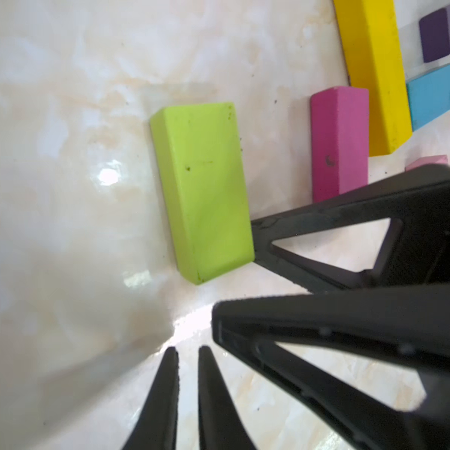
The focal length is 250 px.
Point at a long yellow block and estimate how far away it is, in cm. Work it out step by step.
Position in the image: (366, 17)
Edges: (350, 79), (403, 69)
Size in pixels = sqrt((403 - 350)**2 + (79 - 69)**2) = 54 px
Real size ~ 3.1 cm
Distance from the camera = focal length * real size / size in pixels = 250 * 3.1 / 54 = 14.4 cm
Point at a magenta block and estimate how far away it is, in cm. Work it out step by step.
Position in the image: (339, 105)
Edges: (311, 144), (368, 143)
Size in pixels = sqrt((368 - 311)**2 + (144 - 143)**2) = 57 px
Real size ~ 3.0 cm
Distance from the camera = focal length * real size / size in pixels = 250 * 3.0 / 57 = 13.2 cm
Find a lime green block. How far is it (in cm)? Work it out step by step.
Position in the image: (197, 141)
Edges: (165, 199), (245, 184)
Size in pixels = sqrt((245 - 165)**2 + (199 - 184)**2) = 81 px
Real size ~ 3.1 cm
Distance from the camera = focal length * real size / size in pixels = 250 * 3.1 / 81 = 9.6 cm
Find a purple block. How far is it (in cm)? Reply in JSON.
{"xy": [449, 27], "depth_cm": 17.3}
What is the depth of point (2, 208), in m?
0.076
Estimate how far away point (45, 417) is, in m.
0.086
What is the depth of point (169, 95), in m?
0.098
